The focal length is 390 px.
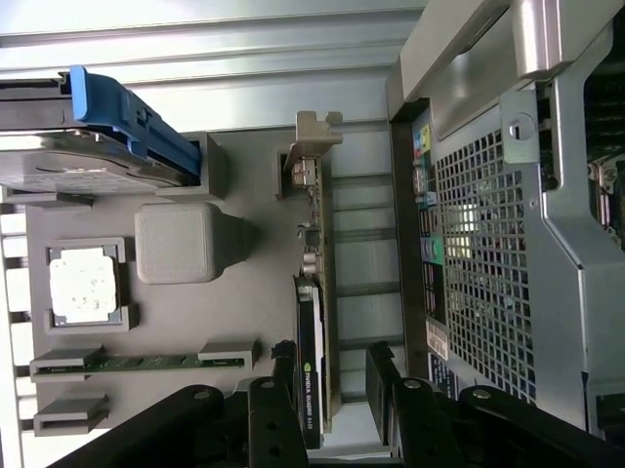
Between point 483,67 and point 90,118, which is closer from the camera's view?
point 90,118

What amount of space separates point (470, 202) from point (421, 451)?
0.14m

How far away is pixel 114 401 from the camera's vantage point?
0.28 metres

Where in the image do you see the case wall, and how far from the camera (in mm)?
[488, 244], 168 mm

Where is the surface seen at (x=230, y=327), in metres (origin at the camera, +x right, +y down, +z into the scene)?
(-0.058, 0.064, 0.276)

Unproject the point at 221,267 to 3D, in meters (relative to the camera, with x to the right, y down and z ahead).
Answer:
(-0.034, 0.011, 0.144)

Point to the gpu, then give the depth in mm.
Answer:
(314, 292), 201 mm

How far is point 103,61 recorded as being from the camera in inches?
10.94

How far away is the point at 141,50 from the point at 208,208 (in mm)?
211

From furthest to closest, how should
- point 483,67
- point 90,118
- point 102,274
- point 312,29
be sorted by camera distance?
point 312,29 > point 102,274 > point 483,67 > point 90,118

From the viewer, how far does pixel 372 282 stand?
0.28 meters

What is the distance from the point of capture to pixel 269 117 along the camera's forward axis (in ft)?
0.92

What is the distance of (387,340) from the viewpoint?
0.28 metres

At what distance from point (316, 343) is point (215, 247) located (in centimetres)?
8.9

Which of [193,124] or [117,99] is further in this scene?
[193,124]

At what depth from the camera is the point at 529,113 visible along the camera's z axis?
0.13m

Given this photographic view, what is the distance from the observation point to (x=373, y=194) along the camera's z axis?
0.28 meters

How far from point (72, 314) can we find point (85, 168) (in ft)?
0.47

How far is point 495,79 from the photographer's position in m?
0.15
